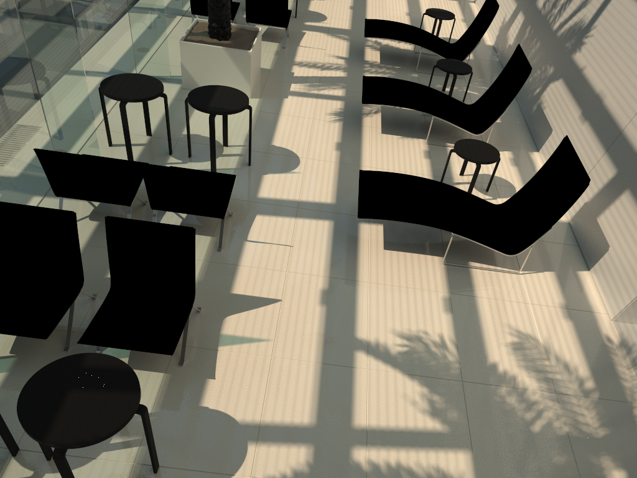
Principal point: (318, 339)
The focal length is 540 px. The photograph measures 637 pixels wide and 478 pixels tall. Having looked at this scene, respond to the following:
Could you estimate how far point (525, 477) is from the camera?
4.06 meters

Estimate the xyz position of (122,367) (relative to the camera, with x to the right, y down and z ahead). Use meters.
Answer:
(-1.22, 0.17, 3.39)

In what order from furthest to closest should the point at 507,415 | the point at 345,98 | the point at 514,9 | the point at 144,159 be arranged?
the point at 514,9 > the point at 345,98 > the point at 144,159 > the point at 507,415

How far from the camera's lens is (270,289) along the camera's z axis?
17.0 feet

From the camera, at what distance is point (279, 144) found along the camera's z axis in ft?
23.3

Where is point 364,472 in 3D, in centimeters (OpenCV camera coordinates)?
(34, 96, 394)

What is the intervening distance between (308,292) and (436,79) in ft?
19.8

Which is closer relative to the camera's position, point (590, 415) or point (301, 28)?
point (590, 415)

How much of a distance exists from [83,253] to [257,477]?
292 centimetres

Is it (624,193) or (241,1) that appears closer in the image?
(624,193)

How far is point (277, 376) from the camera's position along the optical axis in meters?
4.46

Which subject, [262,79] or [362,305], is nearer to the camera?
[362,305]

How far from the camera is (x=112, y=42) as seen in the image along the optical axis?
701cm

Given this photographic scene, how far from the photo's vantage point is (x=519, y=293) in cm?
555

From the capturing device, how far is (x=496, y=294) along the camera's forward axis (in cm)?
550

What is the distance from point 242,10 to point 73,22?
669 cm

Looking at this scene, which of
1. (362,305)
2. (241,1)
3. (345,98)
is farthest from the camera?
(241,1)

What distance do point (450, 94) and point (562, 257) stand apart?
372 centimetres

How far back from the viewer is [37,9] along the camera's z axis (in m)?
4.84

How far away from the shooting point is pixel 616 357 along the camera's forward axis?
5059mm

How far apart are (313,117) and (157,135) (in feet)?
7.31

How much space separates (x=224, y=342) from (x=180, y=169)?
5.24 feet

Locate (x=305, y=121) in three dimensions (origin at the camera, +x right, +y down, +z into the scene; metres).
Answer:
(-0.18, -3.08, 7.63)
